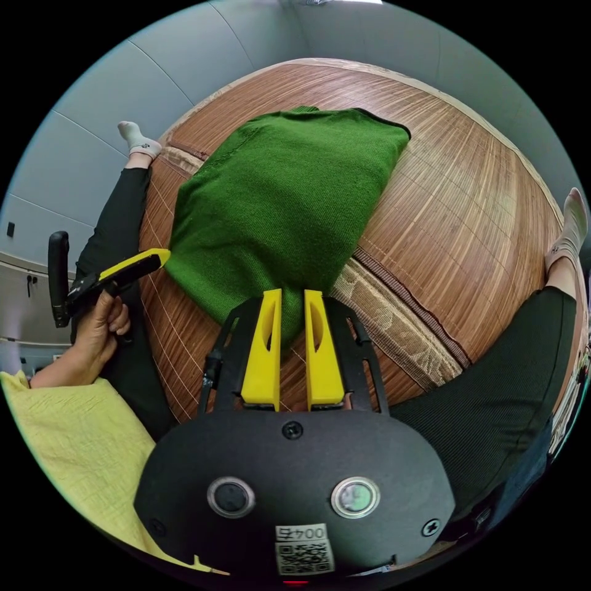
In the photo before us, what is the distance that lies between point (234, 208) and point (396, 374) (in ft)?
0.83

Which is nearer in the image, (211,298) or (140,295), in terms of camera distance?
(211,298)

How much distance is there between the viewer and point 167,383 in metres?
0.25

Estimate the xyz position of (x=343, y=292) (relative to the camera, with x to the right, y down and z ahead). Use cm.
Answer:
(5.3, -0.8, 17.6)

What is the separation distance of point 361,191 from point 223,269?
0.16 m

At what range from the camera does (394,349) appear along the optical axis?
156mm

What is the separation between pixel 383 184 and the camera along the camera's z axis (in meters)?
0.14

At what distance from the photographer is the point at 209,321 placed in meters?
0.21

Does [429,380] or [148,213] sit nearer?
[429,380]

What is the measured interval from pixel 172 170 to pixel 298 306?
466 millimetres

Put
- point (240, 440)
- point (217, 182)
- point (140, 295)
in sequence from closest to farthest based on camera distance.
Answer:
point (240, 440) → point (217, 182) → point (140, 295)

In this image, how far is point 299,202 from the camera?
0.15m

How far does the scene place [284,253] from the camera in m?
0.15

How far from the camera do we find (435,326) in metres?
0.15

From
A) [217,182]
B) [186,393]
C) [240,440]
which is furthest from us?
[186,393]

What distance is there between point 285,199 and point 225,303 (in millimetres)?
125

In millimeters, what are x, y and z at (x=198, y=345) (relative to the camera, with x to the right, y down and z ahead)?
(-133, 64, 216)

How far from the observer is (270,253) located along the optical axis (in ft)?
0.52

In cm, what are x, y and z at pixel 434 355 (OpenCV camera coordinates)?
(15.5, 6.1, 14.4)

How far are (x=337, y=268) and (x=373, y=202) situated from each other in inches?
3.02

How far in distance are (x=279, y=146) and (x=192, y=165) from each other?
0.24 metres

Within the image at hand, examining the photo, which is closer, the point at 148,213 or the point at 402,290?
the point at 402,290

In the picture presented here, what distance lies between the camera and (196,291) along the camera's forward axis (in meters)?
0.19
